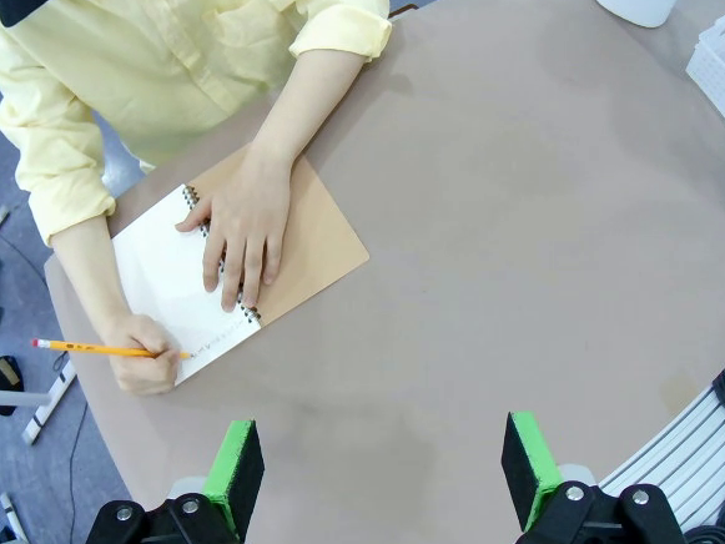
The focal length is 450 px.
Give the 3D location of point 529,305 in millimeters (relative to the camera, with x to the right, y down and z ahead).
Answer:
(172, 33, 441)

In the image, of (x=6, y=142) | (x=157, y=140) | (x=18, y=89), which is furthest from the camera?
(x=6, y=142)

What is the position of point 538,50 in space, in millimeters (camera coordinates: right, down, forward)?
(227, -287, 505)

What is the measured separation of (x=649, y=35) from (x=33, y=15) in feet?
2.580

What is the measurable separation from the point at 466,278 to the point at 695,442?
1.461 ft

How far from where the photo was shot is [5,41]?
350 millimetres

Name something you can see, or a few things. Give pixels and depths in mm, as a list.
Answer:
- notebook [159,275]: 502 mm

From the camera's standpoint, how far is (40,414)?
1423 mm

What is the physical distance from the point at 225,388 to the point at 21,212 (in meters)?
1.888

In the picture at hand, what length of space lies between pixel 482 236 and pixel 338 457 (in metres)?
0.273

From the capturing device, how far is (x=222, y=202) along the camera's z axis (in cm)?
46.7

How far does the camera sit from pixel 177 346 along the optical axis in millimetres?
481

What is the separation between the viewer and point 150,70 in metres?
0.480

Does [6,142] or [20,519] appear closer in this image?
[20,519]

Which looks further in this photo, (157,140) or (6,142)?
(6,142)

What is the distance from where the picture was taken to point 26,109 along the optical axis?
0.418m

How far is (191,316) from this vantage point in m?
0.485

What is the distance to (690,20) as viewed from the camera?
49.0 centimetres
